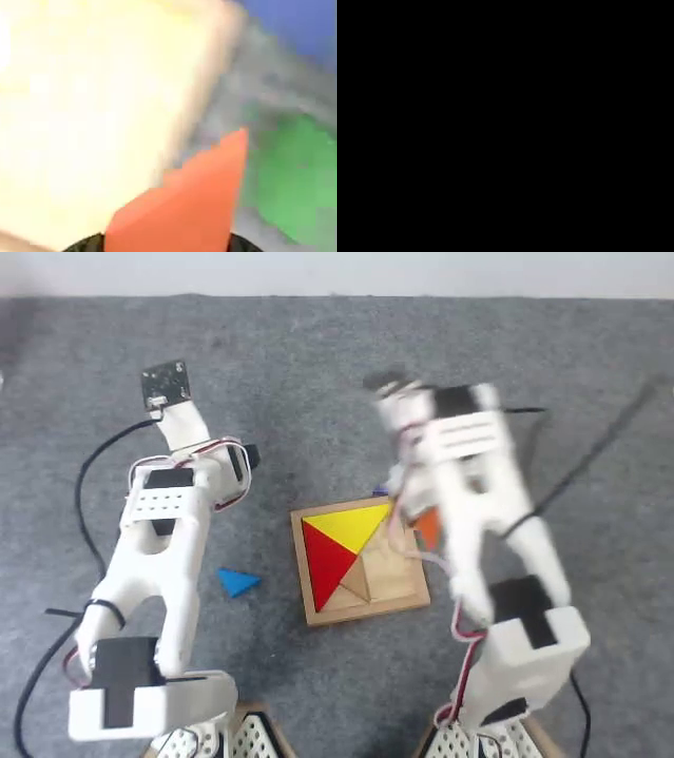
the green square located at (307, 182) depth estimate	7.2 inches
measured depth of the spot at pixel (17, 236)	7.7 inches
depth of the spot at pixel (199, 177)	4.4 inches
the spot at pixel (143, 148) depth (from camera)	7.2 inches
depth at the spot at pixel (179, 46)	6.6 inches
